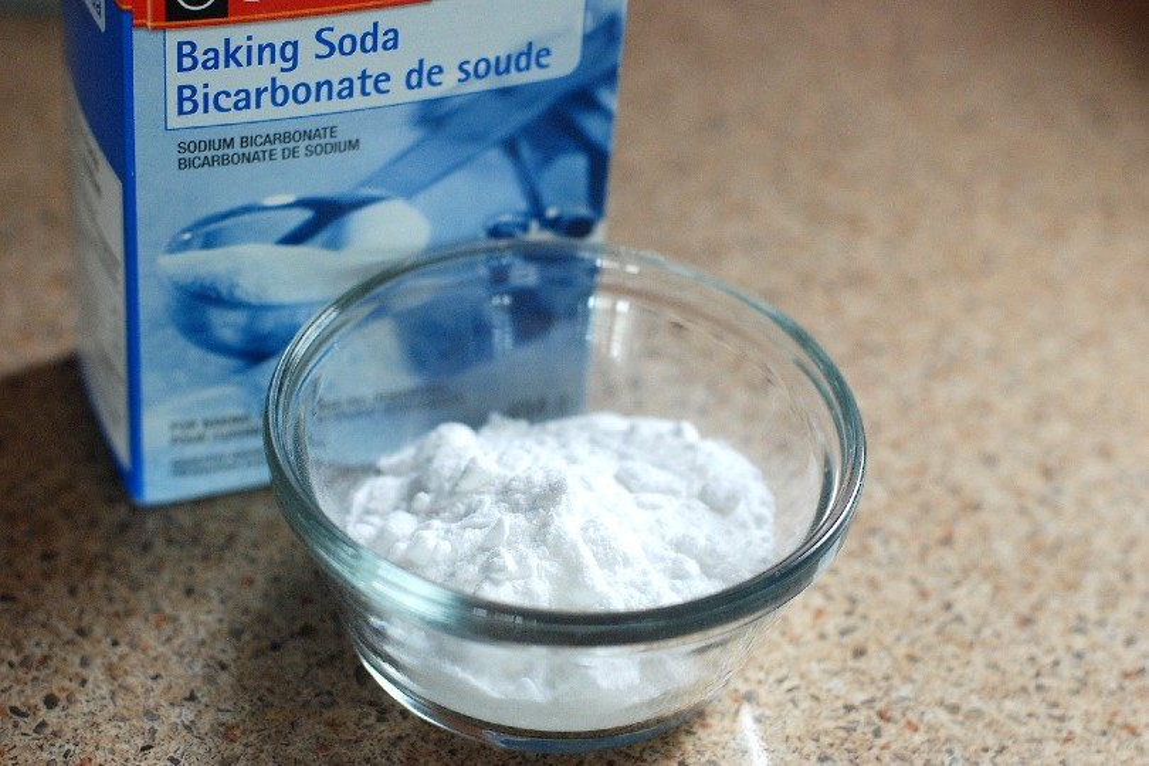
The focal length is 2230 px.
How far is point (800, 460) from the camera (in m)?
0.39
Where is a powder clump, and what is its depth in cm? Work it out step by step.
Pixel: (570, 511)
Edges: (353, 507), (770, 519)
Span in the image = sqrt((770 - 353)^2 + (519 - 507)^2) = 417 px
True span: about 6.7 cm
Distance from the camera = focal length * true span / span in the image = 2230 * 6.7 / 417 = 35.8 cm
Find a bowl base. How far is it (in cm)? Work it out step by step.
Pixel: (518, 734)
Edges: (368, 671), (697, 711)
Span in the image = sqrt((697 - 368)^2 + (711 - 671)^2) = 331 px
True span: about 5.2 cm
Distance from the camera = focal length * true span / span in the image = 2230 * 5.2 / 331 = 35.0 cm
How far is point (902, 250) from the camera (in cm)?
48.4
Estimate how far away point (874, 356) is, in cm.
45.0
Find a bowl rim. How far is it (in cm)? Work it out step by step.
Pixel: (535, 619)
Edges: (271, 470), (858, 500)
Span in the image = sqrt((858 - 271)^2 + (500 - 470)^2) = 588 px
True span: about 8.8 cm
Distance from the camera = focal length * true span / span in the image = 2230 * 8.8 / 588 = 33.4 cm
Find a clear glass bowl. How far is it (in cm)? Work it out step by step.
Pixel: (546, 373)
Edges: (270, 450), (857, 497)
Span in the image = sqrt((857 - 270)^2 + (497 - 450)^2) = 589 px
True span: about 10.2 cm
Distance from the camera = focal length * true span / span in the image = 2230 * 10.2 / 589 = 38.6 cm
